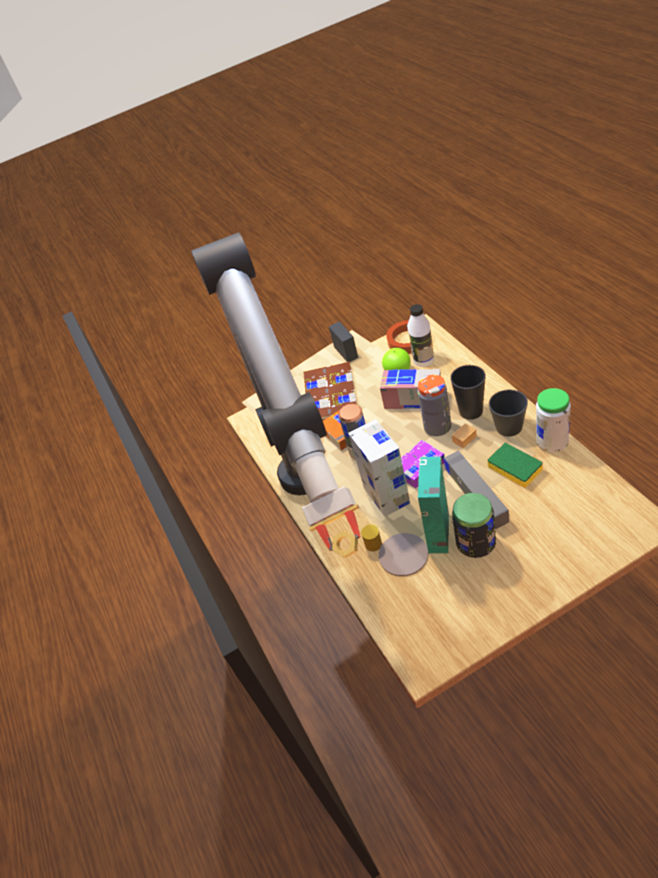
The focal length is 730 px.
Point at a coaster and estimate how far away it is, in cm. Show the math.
Location: (403, 554)
Edges: (379, 554), (427, 554)
Apparent span = 427 - 379 = 48 px
True span ≈ 9.7 cm
Depth = focal length · true span / apparent span = 730 · 9.7 / 48 = 147.5 cm
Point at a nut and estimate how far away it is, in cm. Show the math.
Location: (337, 540)
Edges: (332, 544), (357, 544)
Apparent span = 357 - 332 = 25 px
True span ≈ 4.3 cm
Depth = focal length · true span / apparent span = 730 · 4.3 / 25 = 125.6 cm
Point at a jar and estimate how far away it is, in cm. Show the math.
Location: (474, 525)
Edges: (471, 493), (476, 558)
Apparent span = √((476 - 471)² + (558 - 493)²) = 65 px
True span ≈ 12.9 cm
Depth = focal length · true span / apparent span = 730 · 12.9 / 65 = 144.9 cm
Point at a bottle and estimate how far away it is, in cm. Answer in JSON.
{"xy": [420, 337], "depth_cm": 174.0}
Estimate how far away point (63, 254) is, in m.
4.033
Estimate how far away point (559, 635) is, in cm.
198.1
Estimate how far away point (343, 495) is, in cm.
123.3
